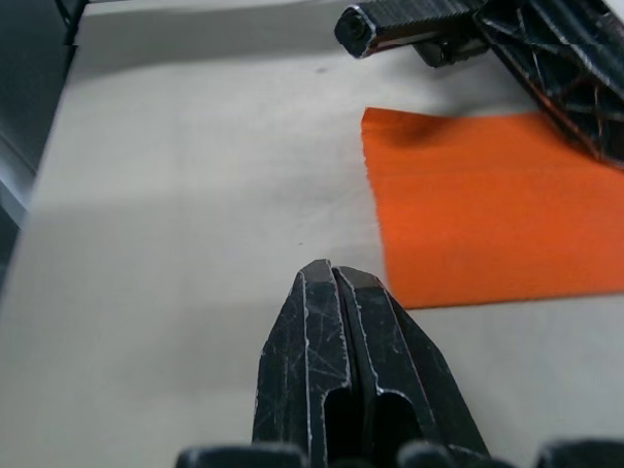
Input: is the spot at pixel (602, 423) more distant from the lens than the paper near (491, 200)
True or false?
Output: False
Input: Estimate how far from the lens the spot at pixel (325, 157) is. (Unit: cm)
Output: 13.2 cm
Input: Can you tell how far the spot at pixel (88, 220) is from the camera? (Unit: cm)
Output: 12.2 cm
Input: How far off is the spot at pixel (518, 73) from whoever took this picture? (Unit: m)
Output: 0.126 m
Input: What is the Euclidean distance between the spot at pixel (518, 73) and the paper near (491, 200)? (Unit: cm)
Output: 4.2 cm
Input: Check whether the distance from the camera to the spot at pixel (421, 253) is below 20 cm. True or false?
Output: True
